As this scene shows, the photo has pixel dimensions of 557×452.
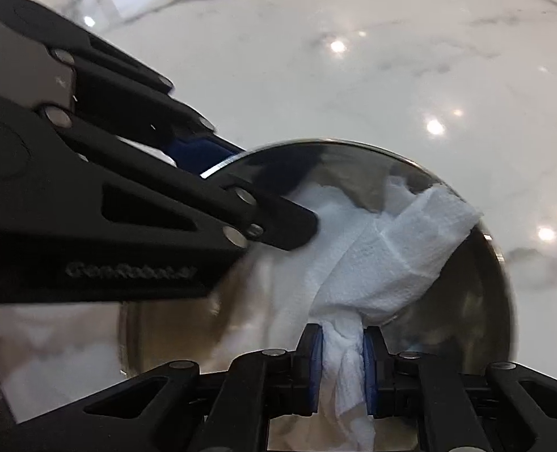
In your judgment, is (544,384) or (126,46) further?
(126,46)

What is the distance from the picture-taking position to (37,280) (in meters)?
0.069

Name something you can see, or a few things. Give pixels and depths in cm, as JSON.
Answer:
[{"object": "shiny metal bowl", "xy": [466, 301], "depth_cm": 12.3}, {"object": "crumpled white paper towel", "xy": [392, 250], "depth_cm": 12.3}]

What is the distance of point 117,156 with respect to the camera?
0.097 meters

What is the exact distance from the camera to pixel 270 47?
10.79 inches

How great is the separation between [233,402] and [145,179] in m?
0.057

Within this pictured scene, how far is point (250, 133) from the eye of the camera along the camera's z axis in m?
0.245

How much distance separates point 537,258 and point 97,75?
212mm

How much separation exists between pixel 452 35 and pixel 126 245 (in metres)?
0.272

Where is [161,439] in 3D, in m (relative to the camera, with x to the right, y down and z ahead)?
(-0.022, 0.036, 0.066)

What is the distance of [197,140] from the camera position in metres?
0.150

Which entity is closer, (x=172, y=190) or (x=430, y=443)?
(x=430, y=443)

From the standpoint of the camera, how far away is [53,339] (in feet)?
0.696

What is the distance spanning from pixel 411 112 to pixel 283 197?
0.129 meters

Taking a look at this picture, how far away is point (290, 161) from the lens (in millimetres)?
144

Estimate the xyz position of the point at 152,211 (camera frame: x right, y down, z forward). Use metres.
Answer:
(-0.028, -0.003, 0.092)

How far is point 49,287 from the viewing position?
72 mm

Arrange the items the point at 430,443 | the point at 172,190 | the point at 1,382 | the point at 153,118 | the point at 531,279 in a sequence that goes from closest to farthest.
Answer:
the point at 430,443
the point at 172,190
the point at 153,118
the point at 531,279
the point at 1,382
